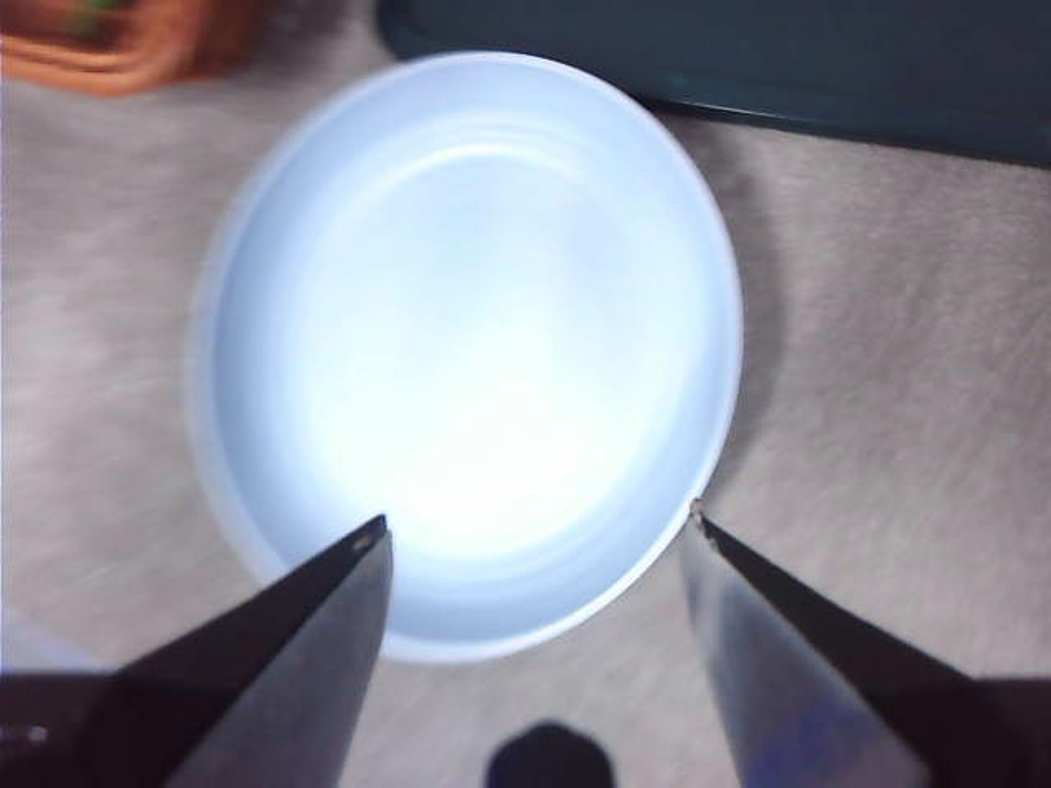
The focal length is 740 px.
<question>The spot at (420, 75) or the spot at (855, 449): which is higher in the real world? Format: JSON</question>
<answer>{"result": "spot at (420, 75)"}</answer>
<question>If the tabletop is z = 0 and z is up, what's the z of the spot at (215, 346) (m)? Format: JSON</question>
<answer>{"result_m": 0.019}</answer>
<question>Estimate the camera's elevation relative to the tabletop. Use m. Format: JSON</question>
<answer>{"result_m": 0.244}</answer>
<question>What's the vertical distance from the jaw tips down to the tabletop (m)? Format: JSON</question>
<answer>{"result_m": 0.126}</answer>
